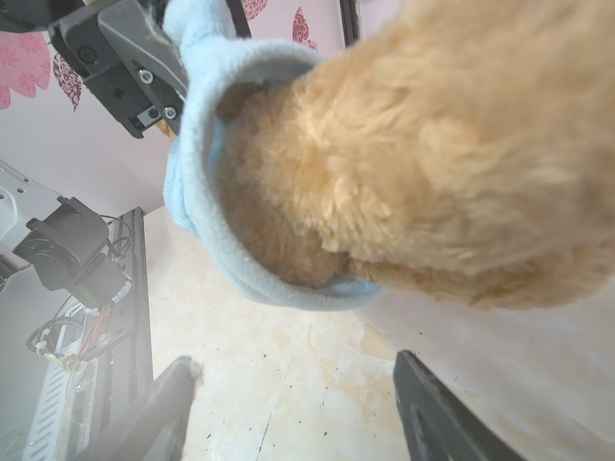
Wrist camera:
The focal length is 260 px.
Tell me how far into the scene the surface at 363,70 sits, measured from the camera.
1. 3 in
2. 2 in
2. 2 in
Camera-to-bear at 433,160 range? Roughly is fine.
2 in.
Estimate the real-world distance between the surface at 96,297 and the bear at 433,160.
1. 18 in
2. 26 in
1. 18 in
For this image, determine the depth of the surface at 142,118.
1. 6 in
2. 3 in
1. 6 in
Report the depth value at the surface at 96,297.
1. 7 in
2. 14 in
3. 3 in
2. 14 in
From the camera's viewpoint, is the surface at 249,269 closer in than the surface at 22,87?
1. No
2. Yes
2. Yes
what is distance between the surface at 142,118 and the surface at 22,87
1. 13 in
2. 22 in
2. 22 in
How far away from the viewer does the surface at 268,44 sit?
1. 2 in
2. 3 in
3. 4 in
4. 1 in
2. 3 in
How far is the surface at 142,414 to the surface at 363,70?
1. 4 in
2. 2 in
1. 4 in
